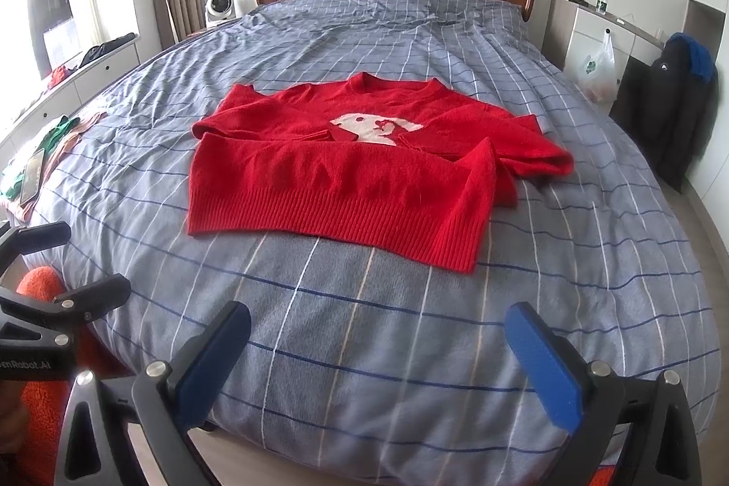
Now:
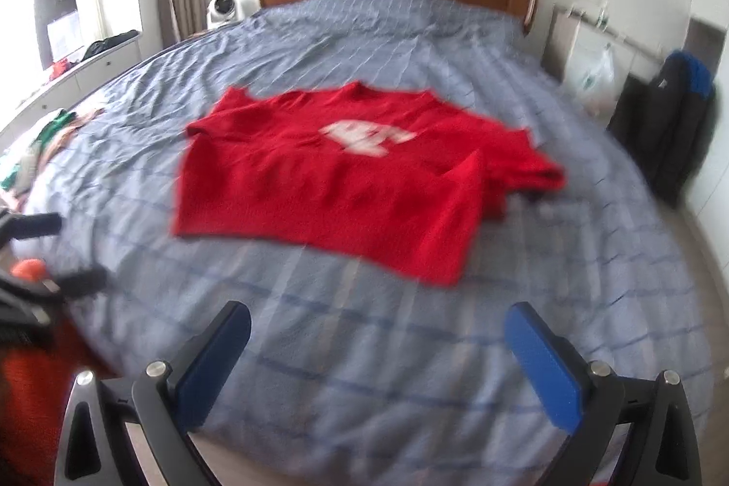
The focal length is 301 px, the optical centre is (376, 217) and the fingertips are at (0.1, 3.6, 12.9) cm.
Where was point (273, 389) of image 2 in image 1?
[295, 382]
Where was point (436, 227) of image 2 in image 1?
[451, 216]
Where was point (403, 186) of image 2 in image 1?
[415, 176]
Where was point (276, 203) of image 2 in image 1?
[290, 197]
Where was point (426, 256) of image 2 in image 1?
[443, 244]
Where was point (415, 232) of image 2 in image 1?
[430, 221]
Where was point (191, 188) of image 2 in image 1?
[202, 186]
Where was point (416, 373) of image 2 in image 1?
[436, 361]
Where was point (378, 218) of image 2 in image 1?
[393, 209]
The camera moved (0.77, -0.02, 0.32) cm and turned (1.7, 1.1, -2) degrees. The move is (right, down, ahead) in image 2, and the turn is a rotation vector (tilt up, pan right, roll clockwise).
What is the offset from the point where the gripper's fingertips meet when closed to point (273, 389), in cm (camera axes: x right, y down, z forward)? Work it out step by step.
In image 1: (295, 382)
Lens distortion: too large to triangulate
Estimated depth ≈ 17.0 cm
Right of the camera ≈ -6.9 cm
Down from the camera ≈ 11.6 cm
Offset = (right, down, depth) − fingertips = (-6.9, 11.6, 17.0) − (0.1, 3.6, 12.9) = (-7.0, 8.0, 4.1) cm
Is that point where the fingertips would close? no
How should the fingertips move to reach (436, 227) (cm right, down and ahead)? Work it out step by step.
In image 1: (451, 216)
Lens distortion: small
Corrected for the turn = (451, 216) rotated by (-1.7, -1.1, 2) degrees = (445, 227)
Parallax in x = 445 − 436 = 9 px, too small to triangulate
Estimated depth ≈ 25.6 cm
Right of the camera = (x − centre x) × depth ÷ focal length = (436 − 376) × 25.6 ÷ 301 = 5.1 cm
Down from the camera = (y − centre y) × depth ÷ focal length = (227 − 217) × 25.6 ÷ 301 = 0.9 cm
Offset = (right, down, depth) − fingertips = (5.1, 0.9, 25.6) − (0.1, 3.6, 12.9) = (5.0, -2.7, 12.7) cm
Is that point where the fingertips would close? no
